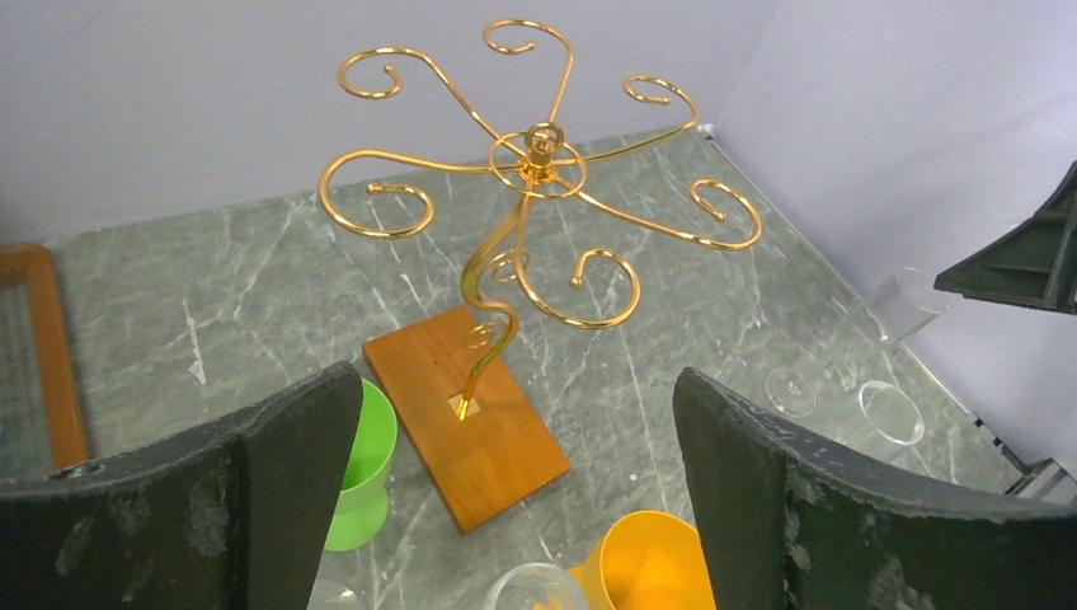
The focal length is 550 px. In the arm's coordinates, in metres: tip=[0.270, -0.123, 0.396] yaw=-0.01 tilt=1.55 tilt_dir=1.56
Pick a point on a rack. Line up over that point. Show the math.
Rack: pixel (534, 159)
Going straight down, the gripper lands: below the picture
Offset right in the picture: about 0.016 m
Offset up in the picture: about 0.175 m
Picture right, in the arm's axes = (cos(yaw), sin(yaw)) = (cos(-0.01), sin(-0.01)) = (1.000, -0.010)
Picture up, in the arm's axes = (-sin(yaw), cos(yaw)) = (0.010, 1.000)
Move = offset right * picture right + offset up * picture up = 0.016 * (1.000, -0.010) + 0.175 * (0.010, 1.000) = (0.018, 0.175) m
Target = tip + move = (0.270, -0.123) + (0.018, 0.175) = (0.288, 0.052) m
Distance to move = sqrt(0.018^2 + 0.175^2) = 0.176 m
Lined up already (within 0.02 m)? 0.176 >= 0.02, so no
